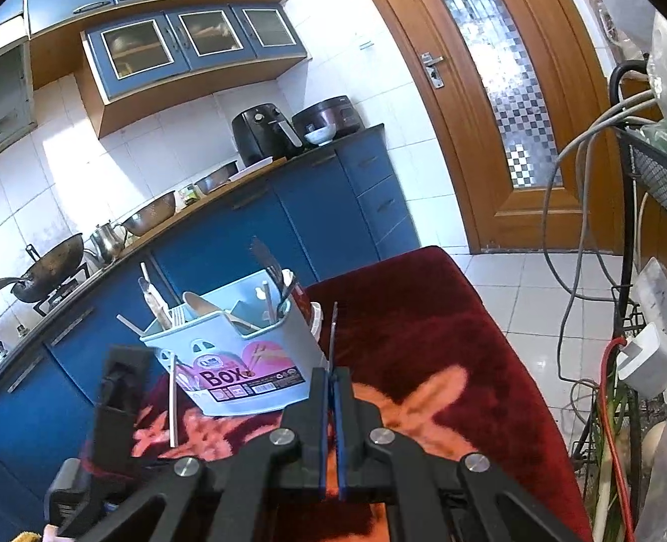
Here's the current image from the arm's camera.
camera depth of the spot at (x=548, y=480): 134 millimetres
the utensil box at (x=271, y=347) distance from the spot at (x=494, y=389): 218 millimetres
measured depth of the utensil box at (x=271, y=347): 296 millimetres
the spot at (x=321, y=379) distance from the wooden door at (x=472, y=115): 1451 millimetres
the spot at (x=537, y=215) depth estimate: 1220 millimetres
the wooden door at (x=472, y=115) z distance from camera: 1172 millimetres
the spot at (x=466, y=227) or the spot at (x=321, y=379) farther away: the spot at (x=466, y=227)
real distance the spot at (x=537, y=215) to the spot at (x=567, y=371): 799 millimetres
